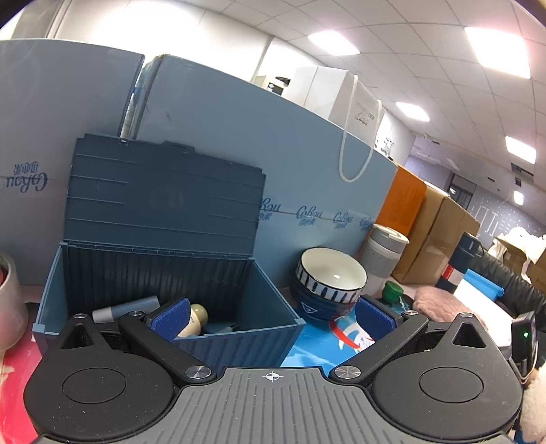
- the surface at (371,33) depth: 81.7 in.
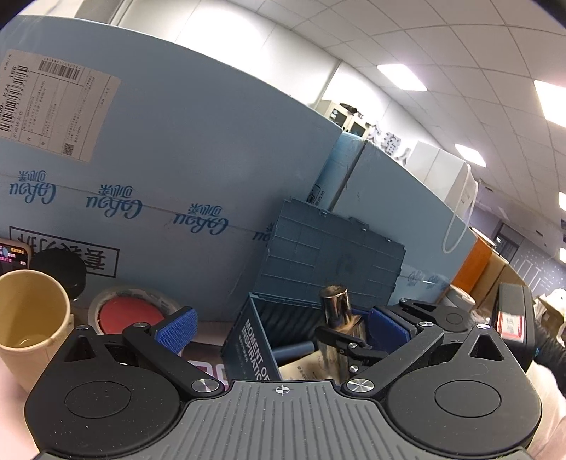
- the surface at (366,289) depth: 12.5 in.
